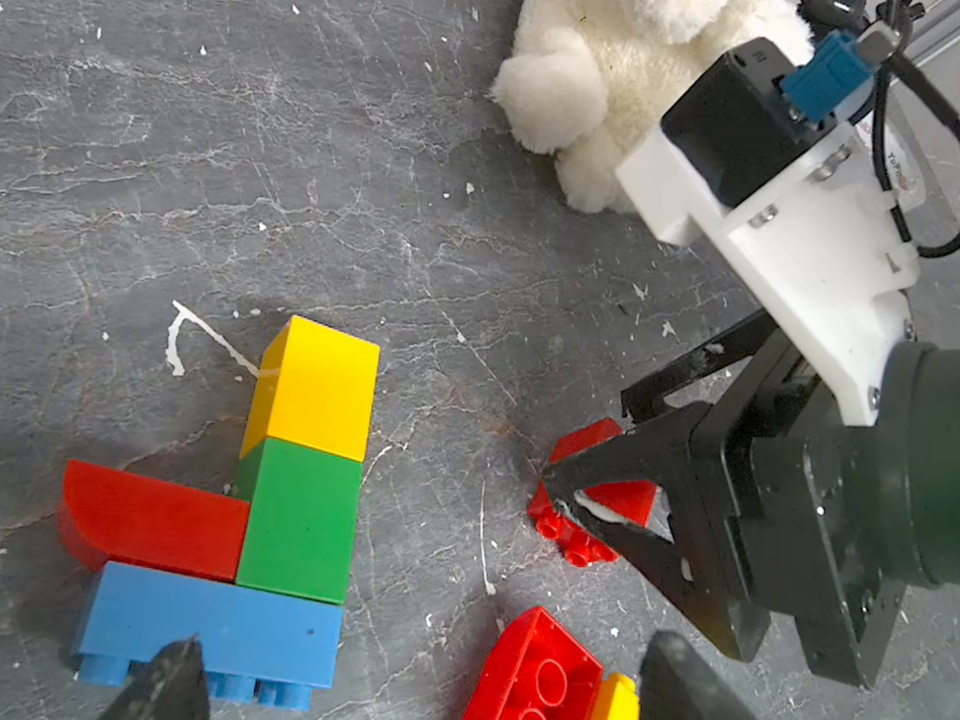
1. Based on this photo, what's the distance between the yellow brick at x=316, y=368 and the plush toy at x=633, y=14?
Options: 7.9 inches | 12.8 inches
7.9 inches
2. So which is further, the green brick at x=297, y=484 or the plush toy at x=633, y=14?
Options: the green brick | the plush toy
the plush toy
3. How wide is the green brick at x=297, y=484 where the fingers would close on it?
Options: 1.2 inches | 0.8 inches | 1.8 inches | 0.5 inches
1.2 inches
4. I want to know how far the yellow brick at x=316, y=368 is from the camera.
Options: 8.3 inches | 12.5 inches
8.3 inches
